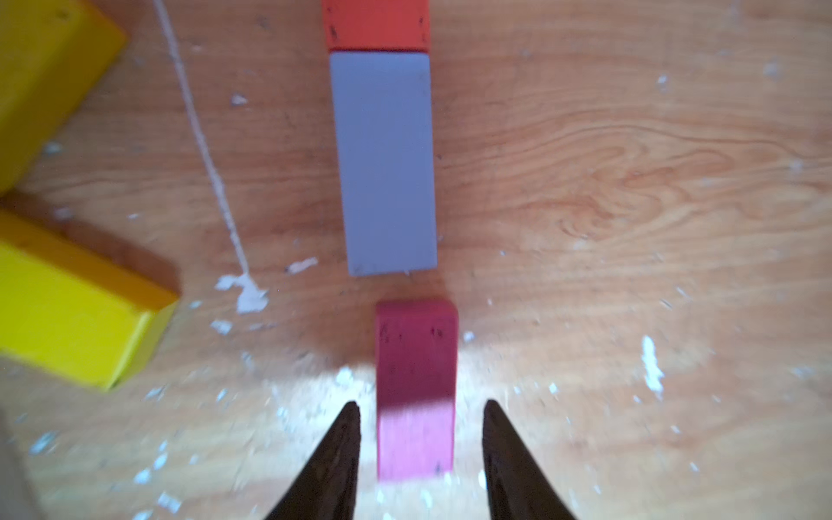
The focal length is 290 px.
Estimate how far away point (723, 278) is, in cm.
13.1
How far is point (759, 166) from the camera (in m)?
0.12
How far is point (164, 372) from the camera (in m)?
0.10
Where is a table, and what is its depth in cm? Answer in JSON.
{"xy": [630, 225], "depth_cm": 11.8}
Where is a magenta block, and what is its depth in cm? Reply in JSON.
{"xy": [416, 359], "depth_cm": 9.7}
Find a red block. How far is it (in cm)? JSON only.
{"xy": [375, 22], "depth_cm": 8.2}
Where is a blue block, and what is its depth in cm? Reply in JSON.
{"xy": [385, 161], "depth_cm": 8.7}
